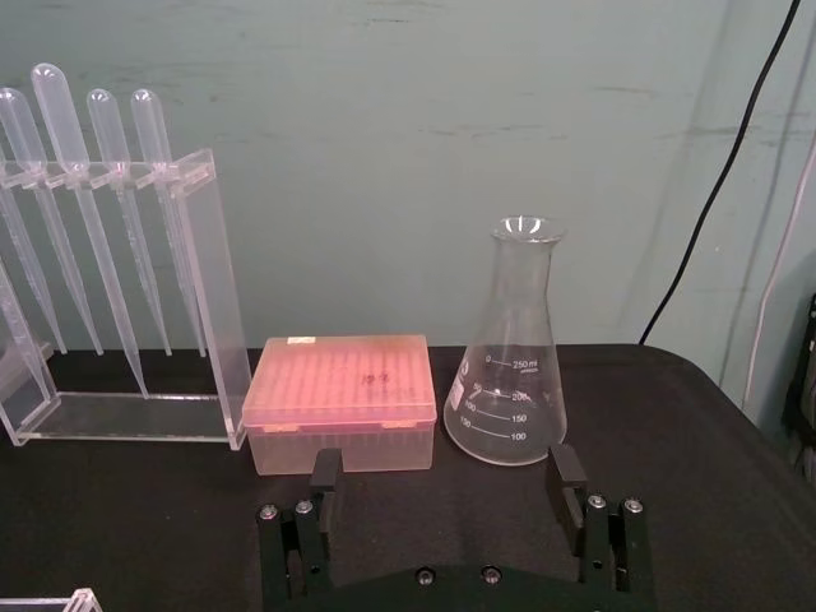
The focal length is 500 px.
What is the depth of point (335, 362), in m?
0.345
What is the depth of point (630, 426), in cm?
36.6
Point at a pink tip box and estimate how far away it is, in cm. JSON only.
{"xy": [341, 399], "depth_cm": 31.2}
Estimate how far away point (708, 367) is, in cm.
88.5
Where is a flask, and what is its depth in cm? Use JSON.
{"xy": [510, 364], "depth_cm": 31.2}
